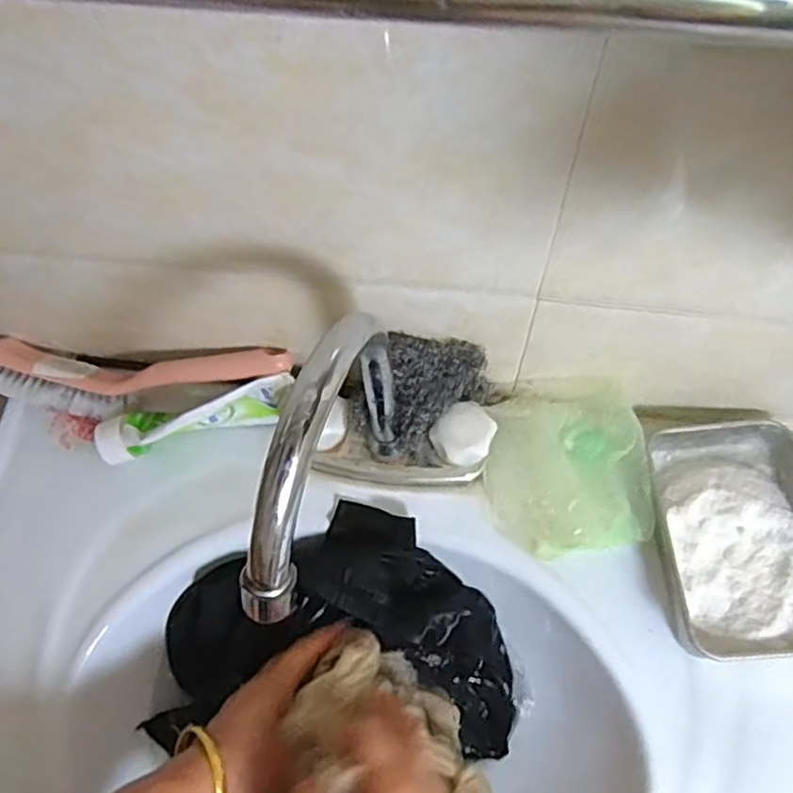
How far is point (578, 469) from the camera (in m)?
0.46
